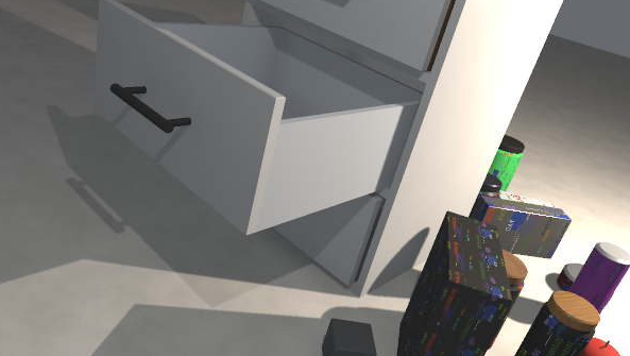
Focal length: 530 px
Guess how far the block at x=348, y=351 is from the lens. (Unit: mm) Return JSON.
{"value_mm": 584}
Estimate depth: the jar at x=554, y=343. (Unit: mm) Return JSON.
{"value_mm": 622}
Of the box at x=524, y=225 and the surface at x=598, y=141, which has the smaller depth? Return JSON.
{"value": "box at x=524, y=225"}
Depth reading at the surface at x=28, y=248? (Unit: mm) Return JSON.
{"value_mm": 677}
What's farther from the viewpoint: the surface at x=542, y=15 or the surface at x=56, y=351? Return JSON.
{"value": "surface at x=542, y=15"}
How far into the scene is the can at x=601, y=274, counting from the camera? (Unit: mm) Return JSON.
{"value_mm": 767}
